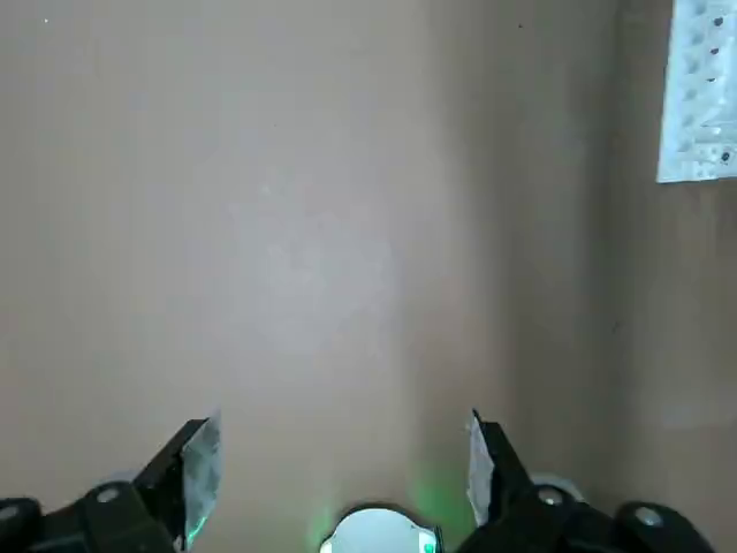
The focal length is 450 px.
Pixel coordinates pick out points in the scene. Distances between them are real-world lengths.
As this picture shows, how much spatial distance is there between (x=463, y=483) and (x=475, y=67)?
0.580m

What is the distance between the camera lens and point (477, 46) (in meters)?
0.503

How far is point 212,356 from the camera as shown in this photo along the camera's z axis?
2.071ft

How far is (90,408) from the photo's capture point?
665mm

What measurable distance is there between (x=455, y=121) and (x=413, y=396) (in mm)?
373

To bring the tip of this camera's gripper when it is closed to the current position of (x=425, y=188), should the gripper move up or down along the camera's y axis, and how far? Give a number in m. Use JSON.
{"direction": "up", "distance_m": 0.167}

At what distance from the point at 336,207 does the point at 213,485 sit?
44.0cm

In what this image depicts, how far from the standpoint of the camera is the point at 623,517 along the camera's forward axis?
0.295 feet

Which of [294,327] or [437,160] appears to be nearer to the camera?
[437,160]

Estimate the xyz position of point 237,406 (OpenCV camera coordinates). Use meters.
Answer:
(-0.195, 0.181, 0.654)

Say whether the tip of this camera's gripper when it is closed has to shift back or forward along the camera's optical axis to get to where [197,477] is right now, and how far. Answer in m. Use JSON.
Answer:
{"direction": "back", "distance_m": 0.029}

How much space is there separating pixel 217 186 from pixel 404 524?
1.867ft

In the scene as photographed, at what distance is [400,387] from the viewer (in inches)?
24.99

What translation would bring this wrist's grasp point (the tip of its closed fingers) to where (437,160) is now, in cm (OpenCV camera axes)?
(8.9, -19.9, 38.6)

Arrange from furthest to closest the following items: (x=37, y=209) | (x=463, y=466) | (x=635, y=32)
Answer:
(x=463, y=466) → (x=37, y=209) → (x=635, y=32)

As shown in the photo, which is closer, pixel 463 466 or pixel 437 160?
pixel 437 160

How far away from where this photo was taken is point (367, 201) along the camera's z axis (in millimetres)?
559

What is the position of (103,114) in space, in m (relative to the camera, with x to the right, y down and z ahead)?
(-0.326, -0.205, 0.539)

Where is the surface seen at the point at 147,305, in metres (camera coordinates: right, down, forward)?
(-0.306, 0.032, 0.612)

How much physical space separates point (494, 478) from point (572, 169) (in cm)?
51.2

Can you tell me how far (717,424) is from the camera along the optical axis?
63.1cm

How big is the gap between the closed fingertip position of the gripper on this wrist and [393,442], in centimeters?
54.2

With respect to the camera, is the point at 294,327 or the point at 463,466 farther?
the point at 463,466

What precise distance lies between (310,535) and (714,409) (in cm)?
63.5

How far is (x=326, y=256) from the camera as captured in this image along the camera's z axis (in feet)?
1.909

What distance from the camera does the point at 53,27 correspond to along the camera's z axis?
513 millimetres

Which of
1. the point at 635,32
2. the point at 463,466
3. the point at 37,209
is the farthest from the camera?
the point at 463,466
